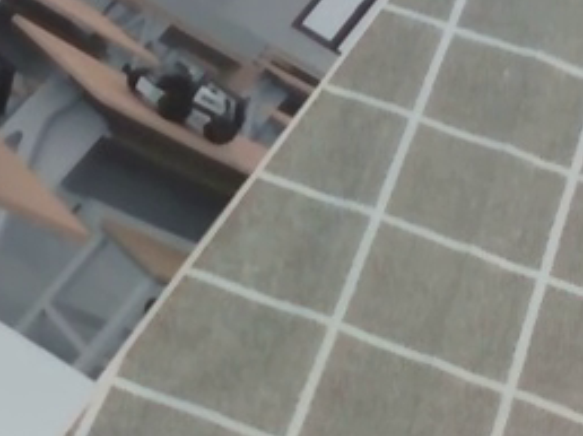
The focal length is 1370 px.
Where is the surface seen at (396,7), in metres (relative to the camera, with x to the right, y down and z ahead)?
(0.032, -0.065, 0.436)

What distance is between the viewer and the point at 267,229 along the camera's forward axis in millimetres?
379

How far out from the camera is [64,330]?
0.345 metres

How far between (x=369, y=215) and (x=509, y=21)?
0.092 meters

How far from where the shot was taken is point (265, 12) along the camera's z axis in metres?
0.421

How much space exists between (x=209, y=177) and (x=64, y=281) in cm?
5.4

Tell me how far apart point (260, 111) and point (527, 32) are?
0.094 m

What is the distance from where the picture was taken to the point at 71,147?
1.238ft

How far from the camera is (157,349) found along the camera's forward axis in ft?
1.148

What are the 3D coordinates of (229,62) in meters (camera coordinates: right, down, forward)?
(-0.018, -0.046, 0.407)

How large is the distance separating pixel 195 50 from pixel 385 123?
0.059 metres

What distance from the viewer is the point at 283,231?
379 millimetres

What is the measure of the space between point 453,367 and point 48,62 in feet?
0.466

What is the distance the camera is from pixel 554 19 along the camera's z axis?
0.444m

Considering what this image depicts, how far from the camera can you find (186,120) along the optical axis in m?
0.391

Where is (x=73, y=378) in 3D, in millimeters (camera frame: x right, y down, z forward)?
(-55, 40, 339)

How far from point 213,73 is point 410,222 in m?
0.072

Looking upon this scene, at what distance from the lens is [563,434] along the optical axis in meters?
0.358
